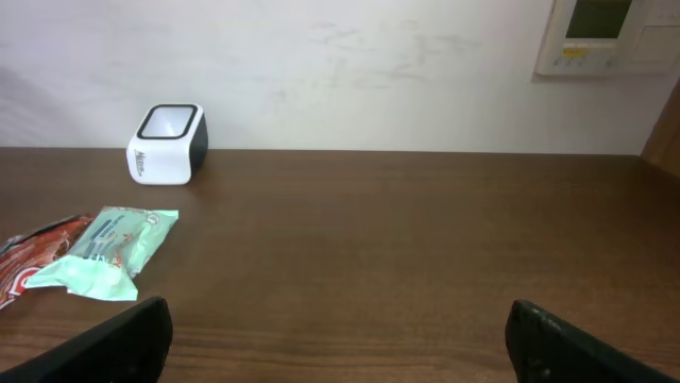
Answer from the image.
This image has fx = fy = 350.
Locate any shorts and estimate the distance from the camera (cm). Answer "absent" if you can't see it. absent
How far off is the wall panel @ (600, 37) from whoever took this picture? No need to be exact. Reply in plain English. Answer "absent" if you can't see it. 54 cm.
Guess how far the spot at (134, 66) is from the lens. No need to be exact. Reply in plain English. Its depth is about 56 cm.
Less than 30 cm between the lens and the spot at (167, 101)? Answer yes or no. no
